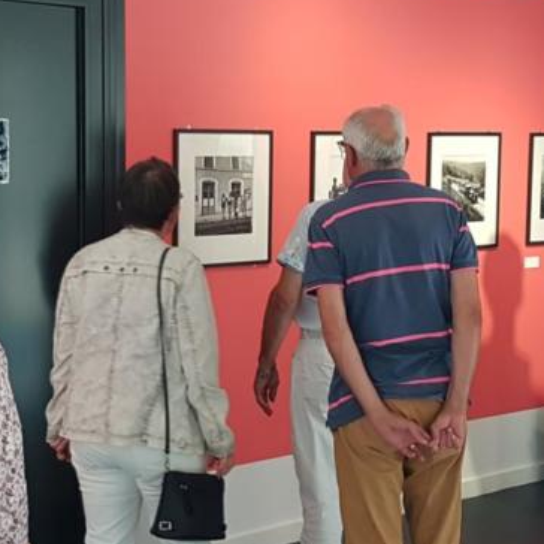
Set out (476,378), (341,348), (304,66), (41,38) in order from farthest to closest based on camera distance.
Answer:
(476,378) > (304,66) > (41,38) > (341,348)

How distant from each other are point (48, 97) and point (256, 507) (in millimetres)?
1988

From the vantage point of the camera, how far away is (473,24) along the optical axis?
569 centimetres

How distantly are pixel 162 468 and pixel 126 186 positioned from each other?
87 centimetres

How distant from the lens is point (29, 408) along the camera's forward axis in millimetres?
4339

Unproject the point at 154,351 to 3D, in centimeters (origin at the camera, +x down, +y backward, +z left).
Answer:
(24, -347, 35)

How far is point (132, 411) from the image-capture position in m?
3.46

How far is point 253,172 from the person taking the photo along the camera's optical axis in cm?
484

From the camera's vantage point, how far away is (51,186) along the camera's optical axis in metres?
4.30

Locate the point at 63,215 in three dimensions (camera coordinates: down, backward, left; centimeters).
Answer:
(-21, -435, 78)

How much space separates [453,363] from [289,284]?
76 cm

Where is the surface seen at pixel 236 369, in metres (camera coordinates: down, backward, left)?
(0.42, -4.91, 0.15)

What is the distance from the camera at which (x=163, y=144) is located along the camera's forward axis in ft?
14.9

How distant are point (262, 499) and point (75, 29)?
2.16m

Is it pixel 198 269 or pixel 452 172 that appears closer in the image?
pixel 198 269

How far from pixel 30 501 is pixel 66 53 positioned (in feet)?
5.56

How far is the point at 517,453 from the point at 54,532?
273 centimetres

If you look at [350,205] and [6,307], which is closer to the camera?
[350,205]

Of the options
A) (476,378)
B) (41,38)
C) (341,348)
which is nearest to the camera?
(341,348)

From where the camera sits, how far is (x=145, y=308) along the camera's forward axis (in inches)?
136

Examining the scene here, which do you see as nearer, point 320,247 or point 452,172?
point 320,247

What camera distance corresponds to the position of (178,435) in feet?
11.4

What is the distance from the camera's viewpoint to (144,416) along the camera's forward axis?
11.4 feet
